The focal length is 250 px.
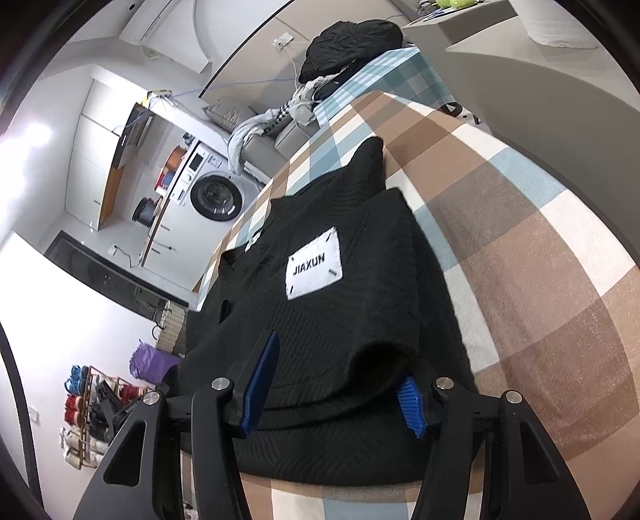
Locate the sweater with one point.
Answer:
(340, 319)

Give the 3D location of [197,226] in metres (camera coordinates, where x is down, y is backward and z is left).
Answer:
(-0.563, -2.381, 1.474)

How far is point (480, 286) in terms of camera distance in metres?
0.12

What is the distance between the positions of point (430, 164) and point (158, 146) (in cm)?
308.1

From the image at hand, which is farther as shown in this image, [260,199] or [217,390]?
[260,199]

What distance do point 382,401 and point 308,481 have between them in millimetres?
82

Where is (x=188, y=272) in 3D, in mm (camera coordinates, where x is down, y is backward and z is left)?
(-69, -2761, 1814)

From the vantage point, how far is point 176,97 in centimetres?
152.7

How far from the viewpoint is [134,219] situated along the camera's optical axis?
211.4 centimetres

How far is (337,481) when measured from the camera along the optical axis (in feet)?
0.37

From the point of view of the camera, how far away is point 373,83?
0.77 m

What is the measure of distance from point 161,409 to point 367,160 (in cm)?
26.7

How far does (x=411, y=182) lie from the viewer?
20.3 cm

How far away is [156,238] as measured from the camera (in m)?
2.33

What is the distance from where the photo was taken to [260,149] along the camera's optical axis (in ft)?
5.52

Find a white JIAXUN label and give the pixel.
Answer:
(314,264)

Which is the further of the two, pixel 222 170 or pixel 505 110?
pixel 222 170

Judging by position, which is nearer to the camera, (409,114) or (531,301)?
(531,301)

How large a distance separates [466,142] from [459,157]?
21mm
